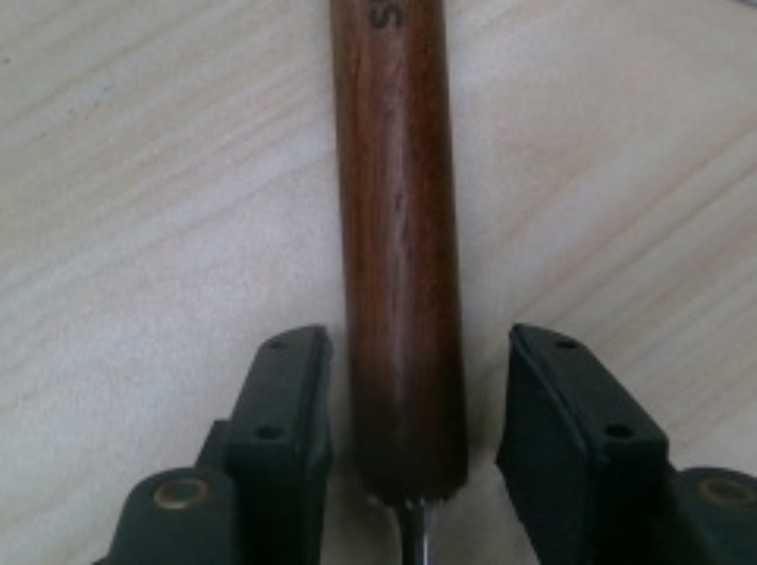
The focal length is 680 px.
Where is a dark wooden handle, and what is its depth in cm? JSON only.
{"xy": [391, 73], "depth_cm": 10.3}
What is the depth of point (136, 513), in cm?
6.3
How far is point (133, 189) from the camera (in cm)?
11.4
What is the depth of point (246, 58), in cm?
11.5
